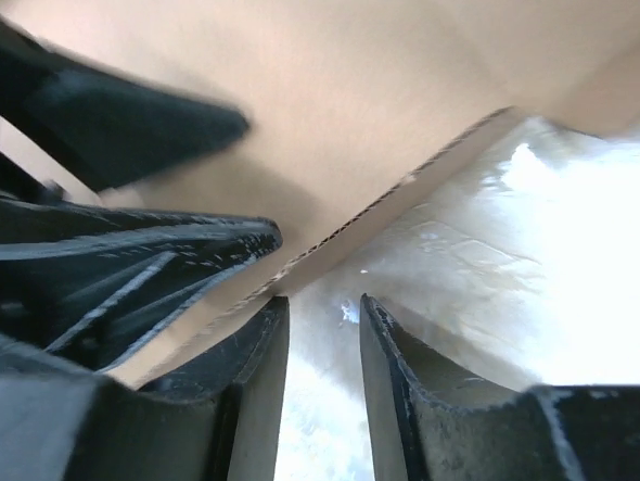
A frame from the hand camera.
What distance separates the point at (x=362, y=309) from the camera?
It's 136 mm away.
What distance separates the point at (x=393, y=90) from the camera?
It's 163 mm away.
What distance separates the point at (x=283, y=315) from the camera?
It's 137 mm away.
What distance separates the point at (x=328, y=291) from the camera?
It's 177 mm away.
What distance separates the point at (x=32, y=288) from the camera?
It's 123 mm away.
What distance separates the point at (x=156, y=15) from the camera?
It's 211 mm away.
